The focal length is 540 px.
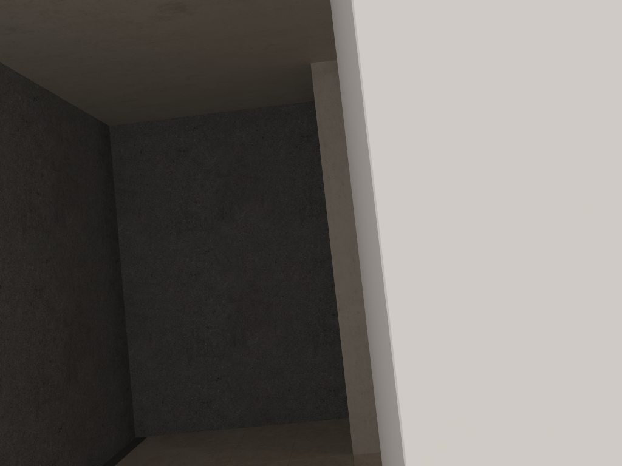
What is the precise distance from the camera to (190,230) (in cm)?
430

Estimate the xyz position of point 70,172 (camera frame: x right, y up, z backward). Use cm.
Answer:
(-163, 41, -365)

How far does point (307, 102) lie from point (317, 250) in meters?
1.18

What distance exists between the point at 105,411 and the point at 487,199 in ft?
12.8

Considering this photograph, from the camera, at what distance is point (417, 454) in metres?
0.43

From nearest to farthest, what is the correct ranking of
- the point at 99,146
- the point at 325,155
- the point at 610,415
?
the point at 610,415
the point at 325,155
the point at 99,146

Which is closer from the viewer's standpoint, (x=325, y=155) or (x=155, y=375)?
(x=325, y=155)

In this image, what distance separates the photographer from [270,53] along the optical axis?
128 inches

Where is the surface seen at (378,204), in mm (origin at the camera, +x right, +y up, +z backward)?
(55, 23, -438)

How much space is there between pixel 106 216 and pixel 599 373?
163 inches

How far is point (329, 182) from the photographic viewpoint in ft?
11.3

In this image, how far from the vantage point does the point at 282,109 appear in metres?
4.30

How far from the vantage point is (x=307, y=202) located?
4251 millimetres

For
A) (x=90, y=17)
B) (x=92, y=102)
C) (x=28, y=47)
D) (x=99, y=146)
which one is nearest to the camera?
(x=90, y=17)

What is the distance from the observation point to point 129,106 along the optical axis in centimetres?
396

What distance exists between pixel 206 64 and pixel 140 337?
2212 mm

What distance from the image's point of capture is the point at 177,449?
150 inches

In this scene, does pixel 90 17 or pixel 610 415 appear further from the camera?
pixel 90 17

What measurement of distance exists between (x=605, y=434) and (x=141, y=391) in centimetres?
428

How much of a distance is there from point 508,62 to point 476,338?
22 cm

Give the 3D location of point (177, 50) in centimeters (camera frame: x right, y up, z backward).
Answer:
(-76, 105, -308)

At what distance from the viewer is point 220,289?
425cm

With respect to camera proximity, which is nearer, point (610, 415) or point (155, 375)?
point (610, 415)
